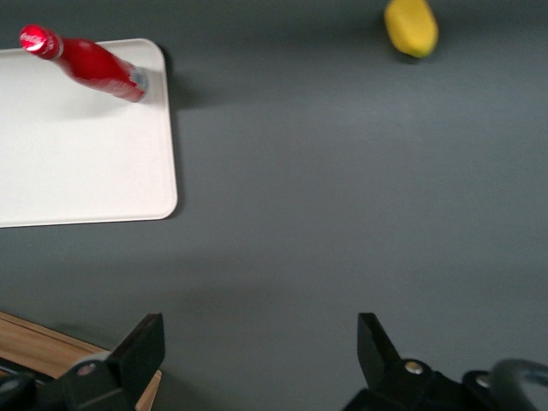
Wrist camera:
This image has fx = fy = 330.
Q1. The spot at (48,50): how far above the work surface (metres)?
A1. 0.179

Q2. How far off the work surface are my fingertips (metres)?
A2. 0.362

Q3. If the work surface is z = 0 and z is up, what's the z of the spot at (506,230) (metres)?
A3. 0.000

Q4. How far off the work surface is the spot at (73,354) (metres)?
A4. 0.032

